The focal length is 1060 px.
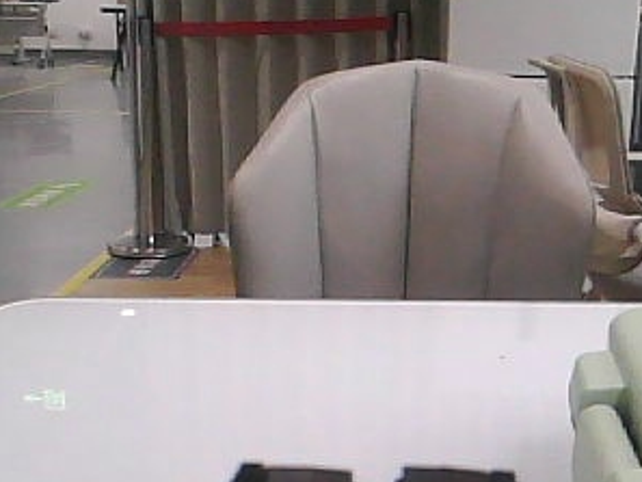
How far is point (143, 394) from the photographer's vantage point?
73.2cm

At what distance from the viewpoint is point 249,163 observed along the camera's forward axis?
1.45m

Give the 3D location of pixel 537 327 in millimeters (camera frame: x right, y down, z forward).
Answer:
(178, 71, 860)

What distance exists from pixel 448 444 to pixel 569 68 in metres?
1.58

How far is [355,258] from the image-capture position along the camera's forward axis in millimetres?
1510

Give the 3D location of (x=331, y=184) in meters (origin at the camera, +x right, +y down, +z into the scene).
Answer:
(0.016, -0.079, 1.496)

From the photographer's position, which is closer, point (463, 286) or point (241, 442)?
point (241, 442)

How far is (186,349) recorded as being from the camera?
81.9cm

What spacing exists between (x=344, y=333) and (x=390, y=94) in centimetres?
72.3

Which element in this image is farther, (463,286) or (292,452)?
(463,286)

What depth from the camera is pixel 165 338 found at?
2.781 feet

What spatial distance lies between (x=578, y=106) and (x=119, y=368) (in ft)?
5.04

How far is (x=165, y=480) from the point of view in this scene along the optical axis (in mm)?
604

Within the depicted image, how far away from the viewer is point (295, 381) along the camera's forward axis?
2.465ft

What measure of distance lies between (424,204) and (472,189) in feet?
0.24

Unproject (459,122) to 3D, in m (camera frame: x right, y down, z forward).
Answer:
(0.194, -0.167, 1.490)

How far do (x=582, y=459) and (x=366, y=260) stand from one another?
3.396 ft

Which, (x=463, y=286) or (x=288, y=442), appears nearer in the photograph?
(x=288, y=442)

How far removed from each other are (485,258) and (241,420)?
2.735ft

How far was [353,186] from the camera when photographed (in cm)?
150.0

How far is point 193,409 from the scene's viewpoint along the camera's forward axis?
70.6cm
